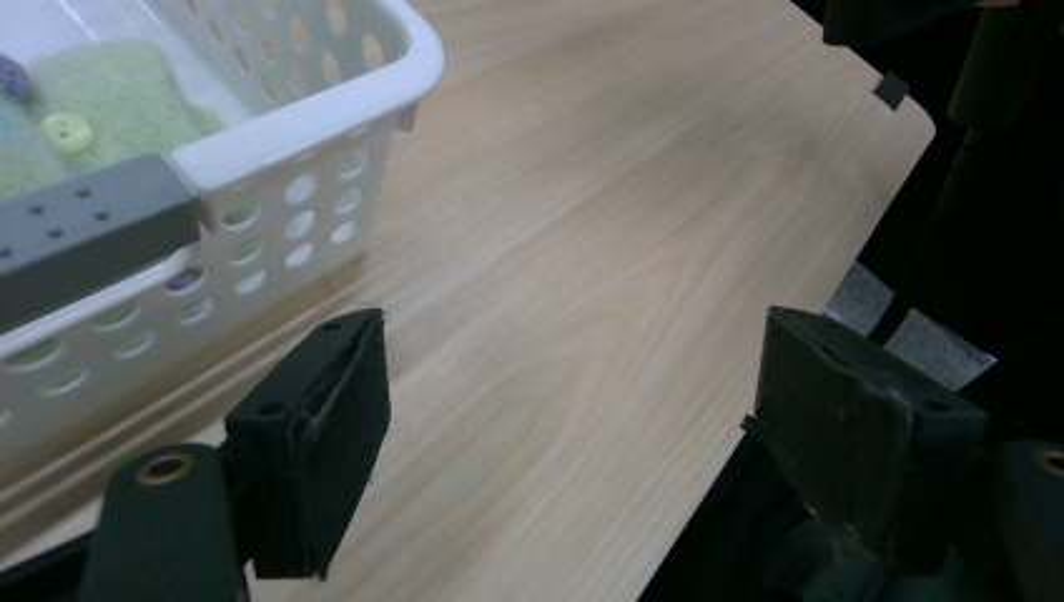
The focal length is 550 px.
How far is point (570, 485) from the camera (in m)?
0.170
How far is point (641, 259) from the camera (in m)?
0.229
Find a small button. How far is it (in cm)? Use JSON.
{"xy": [69, 129], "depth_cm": 13.2}
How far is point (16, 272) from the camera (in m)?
0.073
